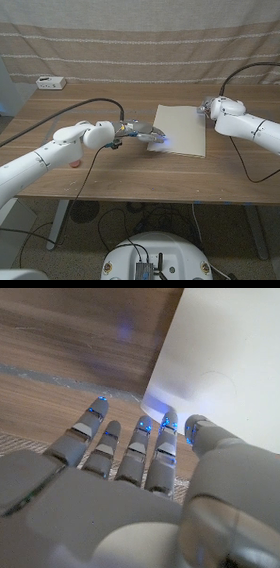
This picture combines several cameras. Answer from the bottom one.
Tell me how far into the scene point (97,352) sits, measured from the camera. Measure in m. 0.193 m
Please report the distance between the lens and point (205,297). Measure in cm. 13.0 cm
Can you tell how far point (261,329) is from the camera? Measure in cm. 13.8 cm
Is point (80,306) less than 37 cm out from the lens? yes
